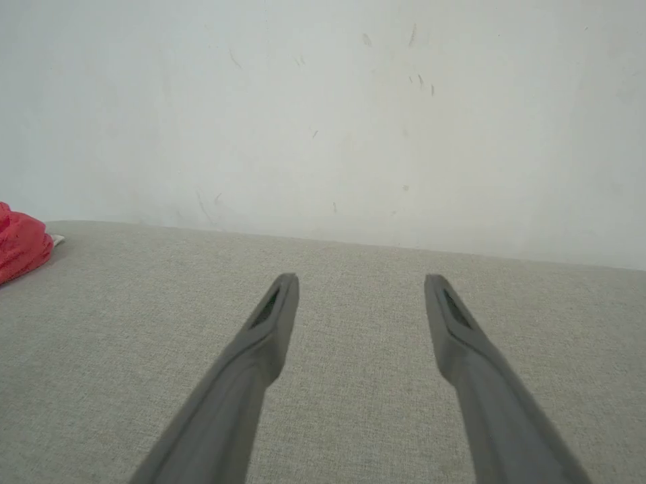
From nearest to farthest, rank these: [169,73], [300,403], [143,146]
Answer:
[300,403] → [169,73] → [143,146]

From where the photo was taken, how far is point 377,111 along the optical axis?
49.1cm

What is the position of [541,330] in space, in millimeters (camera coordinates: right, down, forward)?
(204, 84, 291)

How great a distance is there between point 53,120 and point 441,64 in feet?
2.283

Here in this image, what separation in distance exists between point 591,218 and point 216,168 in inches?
25.09

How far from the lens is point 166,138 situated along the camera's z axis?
613mm

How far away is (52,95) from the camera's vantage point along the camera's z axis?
627 mm

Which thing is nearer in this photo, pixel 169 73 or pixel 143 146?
pixel 169 73

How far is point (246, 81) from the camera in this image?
1.711 feet

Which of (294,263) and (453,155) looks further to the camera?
(453,155)

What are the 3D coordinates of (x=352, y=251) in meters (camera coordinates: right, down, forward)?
(0.039, 0.013, 0.441)

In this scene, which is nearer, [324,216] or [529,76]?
[529,76]

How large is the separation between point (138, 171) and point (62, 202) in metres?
0.232

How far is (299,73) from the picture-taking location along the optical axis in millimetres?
494

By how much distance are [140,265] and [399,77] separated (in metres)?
0.416

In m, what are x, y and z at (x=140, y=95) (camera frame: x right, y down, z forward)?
(-0.304, -0.245, 0.582)

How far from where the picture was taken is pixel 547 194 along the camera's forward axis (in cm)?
48.1

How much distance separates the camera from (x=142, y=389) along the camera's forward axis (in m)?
0.259

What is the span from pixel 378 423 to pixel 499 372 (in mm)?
184

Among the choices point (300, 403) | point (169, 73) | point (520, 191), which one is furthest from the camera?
point (169, 73)

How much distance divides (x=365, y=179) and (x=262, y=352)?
0.493 meters

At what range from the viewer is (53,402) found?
25.5cm

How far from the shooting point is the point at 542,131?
1.439 feet
